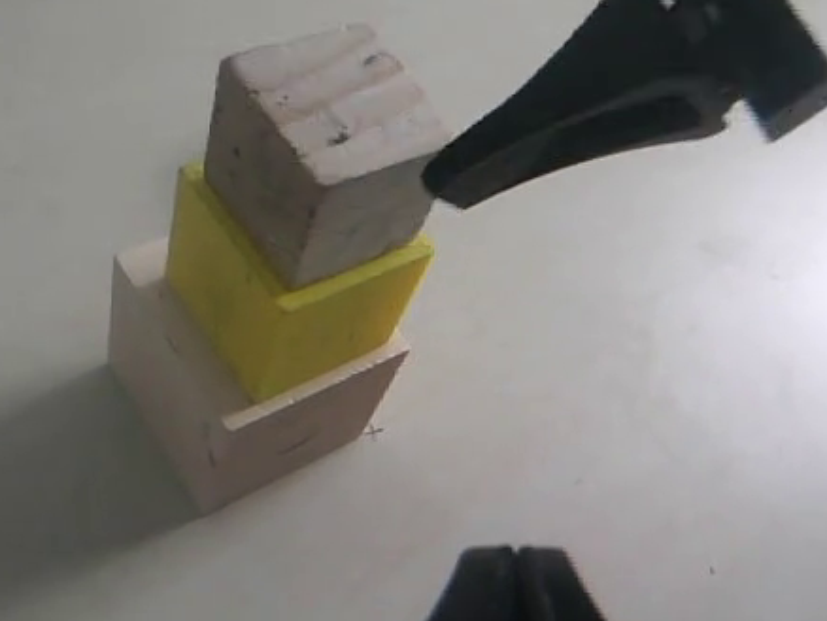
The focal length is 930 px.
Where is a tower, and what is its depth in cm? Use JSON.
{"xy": [270, 280], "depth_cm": 27.9}
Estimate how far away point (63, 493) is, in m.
0.358
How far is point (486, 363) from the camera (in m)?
0.462
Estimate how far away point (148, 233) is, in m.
0.427
